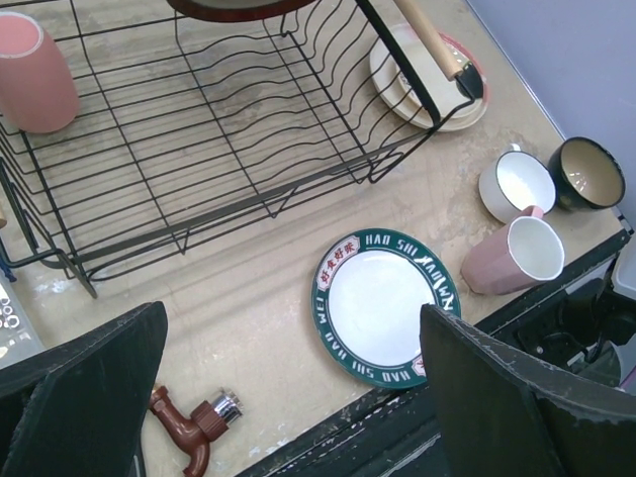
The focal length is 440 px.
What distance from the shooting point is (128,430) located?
0.12 metres

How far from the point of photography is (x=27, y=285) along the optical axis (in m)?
0.45

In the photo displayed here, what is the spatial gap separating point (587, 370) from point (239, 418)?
18.84 inches

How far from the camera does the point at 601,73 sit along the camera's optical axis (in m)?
0.75

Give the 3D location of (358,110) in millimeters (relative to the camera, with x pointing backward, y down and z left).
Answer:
(-668, -196, -61)

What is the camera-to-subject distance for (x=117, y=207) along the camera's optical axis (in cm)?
50.7

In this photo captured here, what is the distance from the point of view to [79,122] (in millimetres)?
530

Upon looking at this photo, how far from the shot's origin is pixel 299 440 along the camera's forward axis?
474mm

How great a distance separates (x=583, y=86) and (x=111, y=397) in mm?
911

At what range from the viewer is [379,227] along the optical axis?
57.5cm

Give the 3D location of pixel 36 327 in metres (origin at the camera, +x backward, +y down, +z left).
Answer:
(-0.439, 0.092, 0.288)

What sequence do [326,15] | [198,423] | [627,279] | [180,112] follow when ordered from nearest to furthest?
[198,423] → [627,279] → [180,112] → [326,15]

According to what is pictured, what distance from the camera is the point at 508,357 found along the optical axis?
0.312ft

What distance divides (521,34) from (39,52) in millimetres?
820

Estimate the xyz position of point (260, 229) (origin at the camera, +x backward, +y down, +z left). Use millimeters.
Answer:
(-550, -11, 73)

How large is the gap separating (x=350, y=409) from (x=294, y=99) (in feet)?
1.41

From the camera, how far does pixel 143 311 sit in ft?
0.42

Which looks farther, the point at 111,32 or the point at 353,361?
the point at 111,32

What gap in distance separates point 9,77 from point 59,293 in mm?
221

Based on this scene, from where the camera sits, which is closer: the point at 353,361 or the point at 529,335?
the point at 353,361

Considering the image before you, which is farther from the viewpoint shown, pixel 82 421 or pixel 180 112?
pixel 180 112

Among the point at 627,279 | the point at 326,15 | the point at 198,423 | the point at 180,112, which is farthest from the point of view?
the point at 326,15

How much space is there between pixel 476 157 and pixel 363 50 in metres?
0.26
